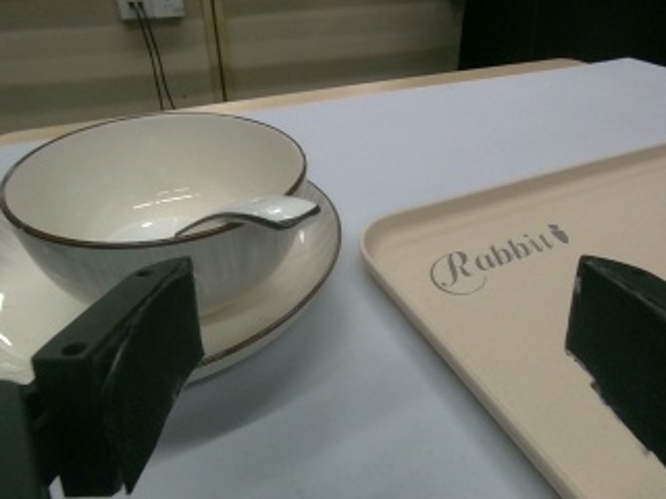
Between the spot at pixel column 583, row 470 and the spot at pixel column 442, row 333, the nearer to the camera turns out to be the spot at pixel column 583, row 470.
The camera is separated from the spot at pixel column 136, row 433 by 0.070 m.
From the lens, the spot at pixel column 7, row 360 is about 0.176 m away.
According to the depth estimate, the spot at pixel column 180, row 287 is 0.086 m from the camera.
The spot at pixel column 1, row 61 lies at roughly 1.108 m from the camera.
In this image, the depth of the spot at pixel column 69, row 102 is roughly 1.220 m.
